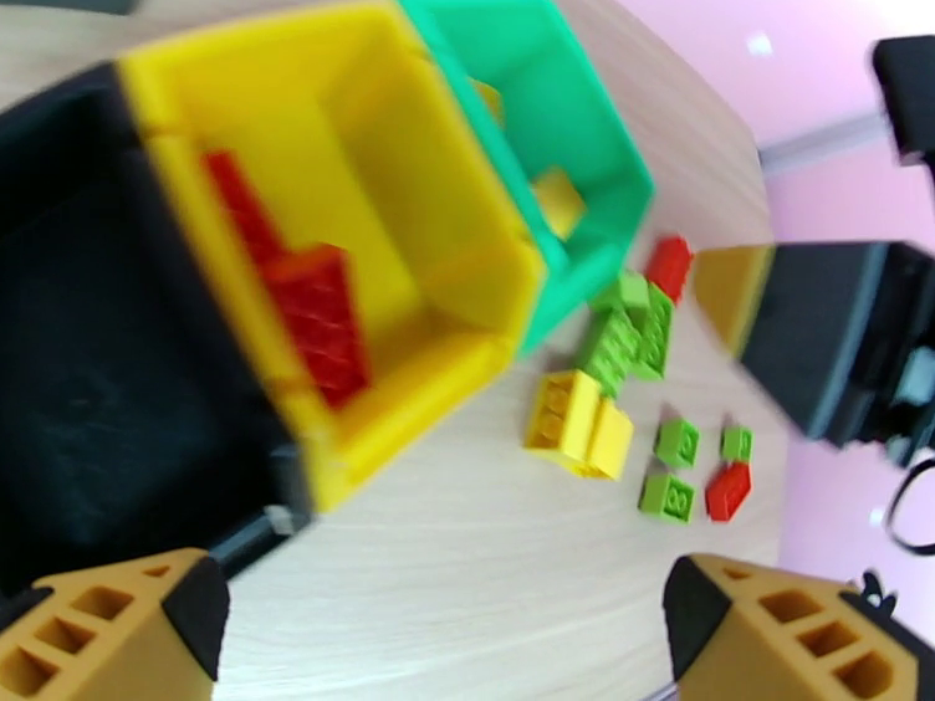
1. If you scatter-plot the objects' pixel coordinates on matplotlib's default y-up axes without inverting them, which of the red lego near <667, 271> or the yellow brick near <616, 429> is plotted higher?
The yellow brick
2. Shifting the gripper to the camera's right: is that moving closer to the red lego near <667, 271>?
Yes
3. If you slide a card upward over the picture from the bottom, which of the red lego near <667, 271> or the yellow brick near <616, 429> disappears sooner?
The yellow brick
4. Which way should the camera pan to bring the yellow brick near <616, 429> to the middle of the frame: right or left?
Right
